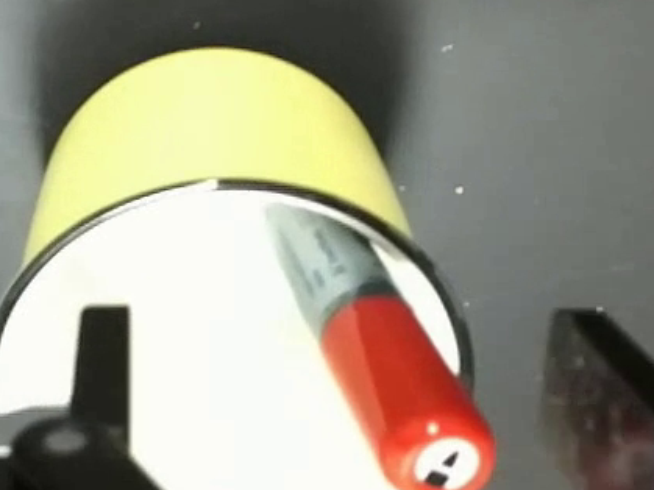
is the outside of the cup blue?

no, it's yellow

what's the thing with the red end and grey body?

a marker

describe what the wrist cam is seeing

A red-capped grey marker sits in a yellow cup with a white inside and a dark rim, on a dark grey surface, with black gripper fingers at either side.

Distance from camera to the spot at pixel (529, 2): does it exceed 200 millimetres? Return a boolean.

True

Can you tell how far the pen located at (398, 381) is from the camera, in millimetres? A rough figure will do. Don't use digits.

One hundred seventy-nine millimetres

